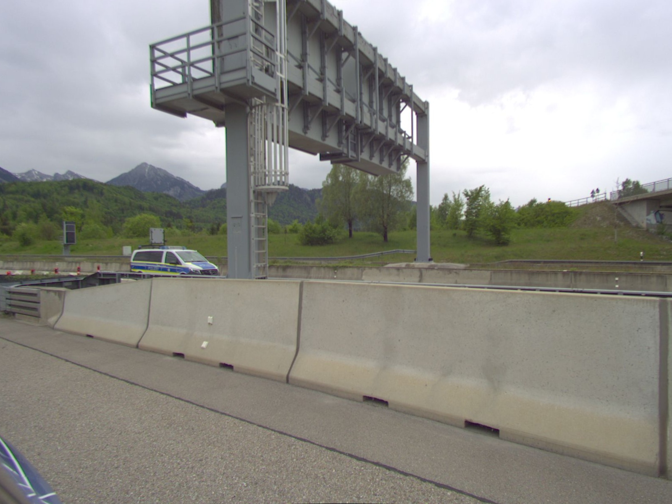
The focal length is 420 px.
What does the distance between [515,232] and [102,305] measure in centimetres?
4698

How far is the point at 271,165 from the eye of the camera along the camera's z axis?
359 inches

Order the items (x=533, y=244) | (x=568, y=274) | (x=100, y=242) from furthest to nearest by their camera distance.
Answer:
(x=100, y=242)
(x=533, y=244)
(x=568, y=274)

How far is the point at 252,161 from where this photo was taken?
9308 millimetres

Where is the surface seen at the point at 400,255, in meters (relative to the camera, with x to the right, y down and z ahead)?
(6.75, 0.30, 43.38)

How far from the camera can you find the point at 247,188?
9447mm

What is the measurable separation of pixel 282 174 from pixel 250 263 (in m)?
2.05

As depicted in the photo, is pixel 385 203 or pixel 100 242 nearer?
pixel 385 203

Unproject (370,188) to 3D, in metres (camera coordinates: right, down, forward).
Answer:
(4.16, -7.35, 49.94)

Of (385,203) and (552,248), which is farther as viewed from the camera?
(385,203)

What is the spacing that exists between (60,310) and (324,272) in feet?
54.1

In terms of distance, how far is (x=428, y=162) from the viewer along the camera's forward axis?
22.7 m

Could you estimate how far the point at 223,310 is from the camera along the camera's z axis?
5860mm

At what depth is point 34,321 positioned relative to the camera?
10281 mm

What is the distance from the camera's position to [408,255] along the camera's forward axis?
43736 millimetres

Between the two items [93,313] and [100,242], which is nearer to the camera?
[93,313]

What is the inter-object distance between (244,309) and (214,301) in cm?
69

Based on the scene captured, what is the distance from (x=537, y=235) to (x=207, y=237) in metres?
51.0

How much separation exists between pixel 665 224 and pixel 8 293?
195ft

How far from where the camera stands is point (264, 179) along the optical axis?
9266 millimetres

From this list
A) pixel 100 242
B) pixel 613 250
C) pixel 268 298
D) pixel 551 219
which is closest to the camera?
pixel 268 298

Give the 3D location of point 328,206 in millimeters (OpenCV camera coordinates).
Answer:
(-1061, -6108, 57373)

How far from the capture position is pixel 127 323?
295 inches
